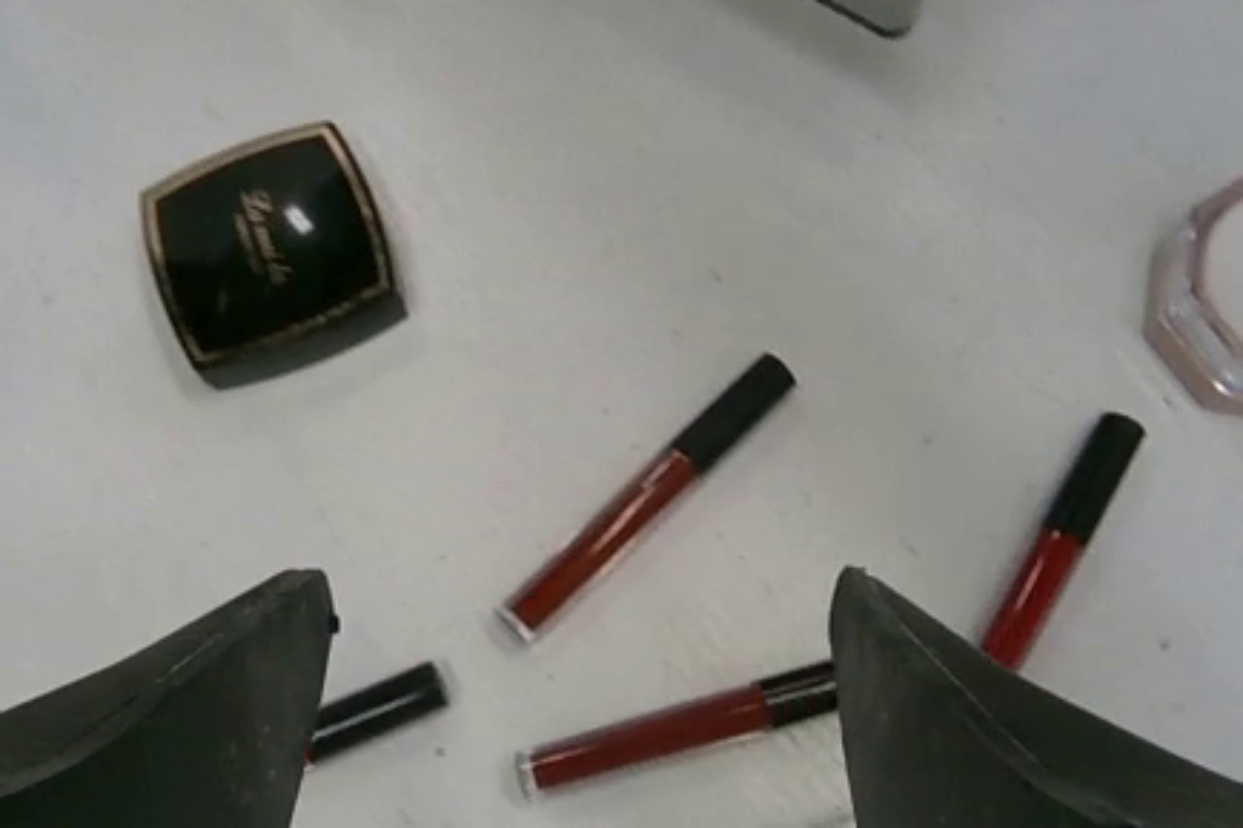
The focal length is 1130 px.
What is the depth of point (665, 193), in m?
0.339
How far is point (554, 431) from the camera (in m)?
0.320
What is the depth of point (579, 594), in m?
0.300
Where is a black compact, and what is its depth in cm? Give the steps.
Pixel: (270, 259)
Edges: (160, 292), (380, 218)
Apparent size = √((380 − 160)² + (292 − 218)²) = 232 px
Physical size ≈ 6.6 cm
Distance = focal length × physical size / apparent size = 1130 × 6.6 / 232 = 32.1 cm
